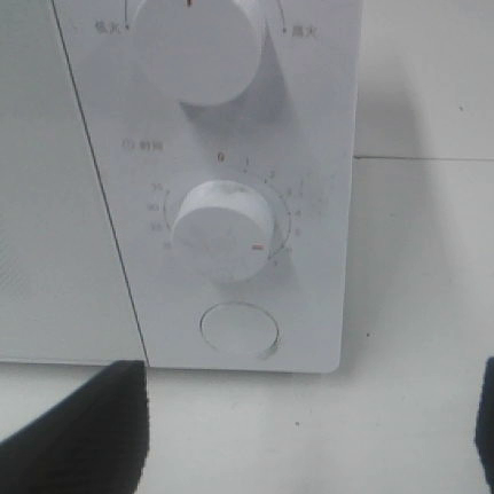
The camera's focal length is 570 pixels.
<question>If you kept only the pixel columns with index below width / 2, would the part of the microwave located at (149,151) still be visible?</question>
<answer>yes</answer>
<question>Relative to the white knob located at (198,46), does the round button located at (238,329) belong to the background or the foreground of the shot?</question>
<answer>the background</answer>
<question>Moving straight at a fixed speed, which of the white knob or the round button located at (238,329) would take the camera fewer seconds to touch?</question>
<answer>the white knob</answer>
